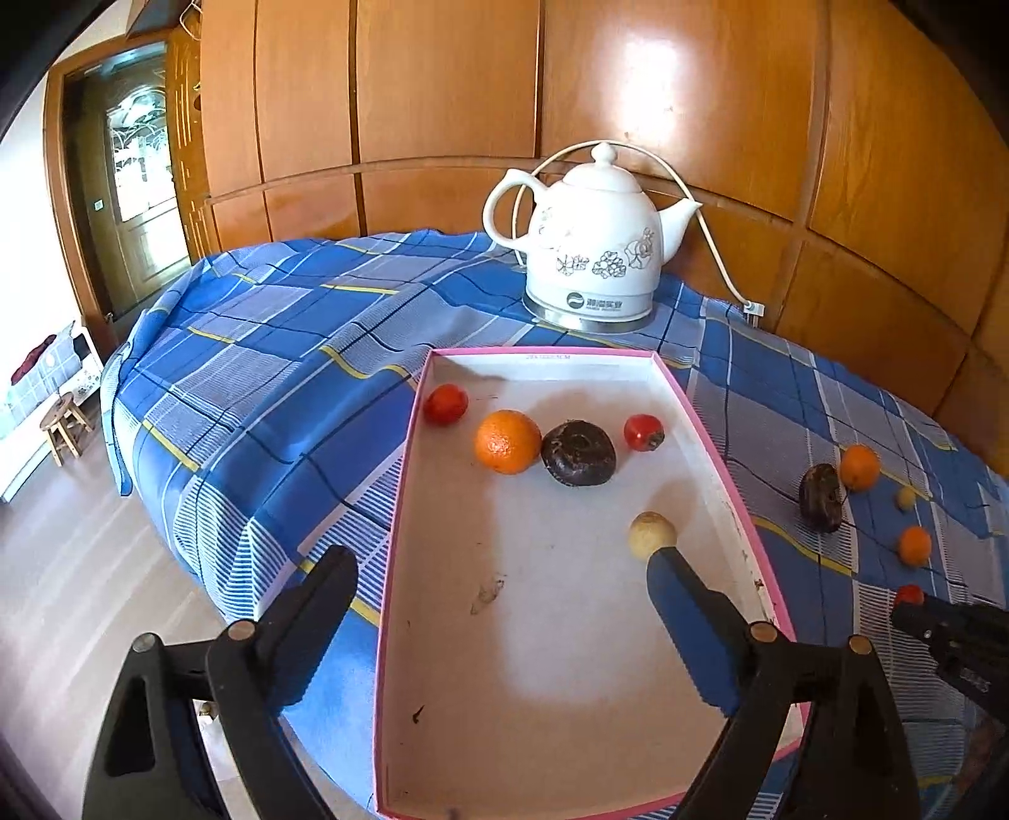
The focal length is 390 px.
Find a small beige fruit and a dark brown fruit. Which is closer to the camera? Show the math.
Small beige fruit: pixel (649, 533), depth ≈ 18.4 cm
Dark brown fruit: pixel (579, 456), depth ≈ 22.2 cm
Depths: 18.4 < 22.2
Closer to the camera: small beige fruit
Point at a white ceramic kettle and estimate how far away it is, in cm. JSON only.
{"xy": [597, 246], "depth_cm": 32.5}
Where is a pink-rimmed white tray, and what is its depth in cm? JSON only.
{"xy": [552, 699], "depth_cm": 14.4}
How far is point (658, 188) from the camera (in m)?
0.42
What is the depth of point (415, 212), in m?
0.62
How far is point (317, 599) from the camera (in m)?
0.08
